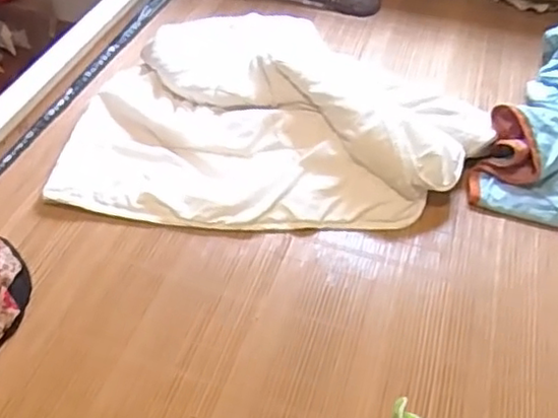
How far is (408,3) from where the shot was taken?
1644 millimetres

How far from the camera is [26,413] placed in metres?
0.78

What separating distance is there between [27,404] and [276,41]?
2.740 ft

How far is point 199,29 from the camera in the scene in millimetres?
1321

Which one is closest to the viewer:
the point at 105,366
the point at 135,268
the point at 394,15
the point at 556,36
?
the point at 105,366

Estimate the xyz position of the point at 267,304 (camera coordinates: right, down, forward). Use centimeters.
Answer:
(-1.6, 13.7, 92.8)

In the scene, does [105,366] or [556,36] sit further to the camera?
[556,36]

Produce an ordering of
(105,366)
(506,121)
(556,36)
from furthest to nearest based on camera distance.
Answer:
(556,36), (506,121), (105,366)

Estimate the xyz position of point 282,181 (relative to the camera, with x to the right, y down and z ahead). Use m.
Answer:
(0.005, -0.046, 1.061)

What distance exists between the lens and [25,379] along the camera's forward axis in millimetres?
806

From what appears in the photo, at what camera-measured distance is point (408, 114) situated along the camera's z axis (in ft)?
3.68

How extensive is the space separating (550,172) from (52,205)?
83.4 centimetres

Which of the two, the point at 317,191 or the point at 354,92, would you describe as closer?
the point at 317,191

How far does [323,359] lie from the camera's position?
87.0 centimetres

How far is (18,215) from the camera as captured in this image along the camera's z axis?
1.00 m

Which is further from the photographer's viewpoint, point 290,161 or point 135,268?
point 290,161

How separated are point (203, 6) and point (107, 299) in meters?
0.91

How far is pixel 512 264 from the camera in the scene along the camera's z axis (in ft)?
3.38

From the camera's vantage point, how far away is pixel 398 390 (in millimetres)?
844

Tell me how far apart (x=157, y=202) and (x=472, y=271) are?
503 millimetres

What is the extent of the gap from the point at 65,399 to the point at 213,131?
0.54 m

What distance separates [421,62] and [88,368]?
1.00 m

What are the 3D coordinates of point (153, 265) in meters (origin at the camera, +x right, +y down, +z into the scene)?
(-0.187, 0.085, 0.962)
